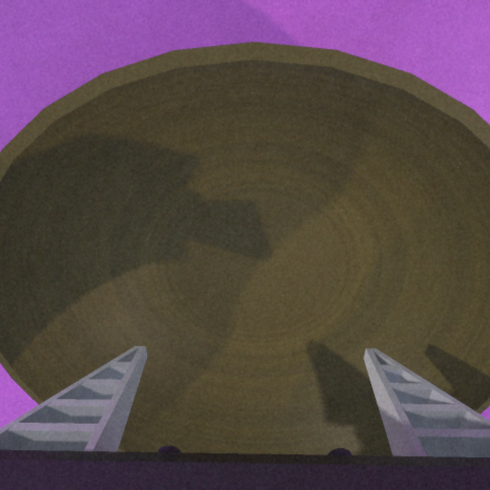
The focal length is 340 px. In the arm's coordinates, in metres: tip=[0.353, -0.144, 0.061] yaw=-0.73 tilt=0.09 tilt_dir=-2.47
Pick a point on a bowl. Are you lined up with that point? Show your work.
Bowl: at (261, 247)
Spot straight below the gripper: (256, 279)
Gap right in the image ≈ 0.002 m
Gap up in the image ≈ 0.017 m
Image right, in the arm's axes = (cos(yaw), sin(yaw)) = (cos(-0.73), sin(-0.73)) = (0.745, -0.667)
Image up, in the arm's axes = (-sin(yaw), cos(yaw)) = (0.667, 0.745)
Move = gap right × image right + gap up × image up = 0.002 × (0.745, -0.667) + 0.017 × (0.667, 0.745) = (0.013, 0.011) m
Goal = tip + move = (0.353, -0.144) + (0.013, 0.011) = (0.366, -0.133) m
Length of the move = √(0.013² + 0.011²) = 0.017 m
Lined up (within 0.02 m)? 0.017 < 0.02, so yes
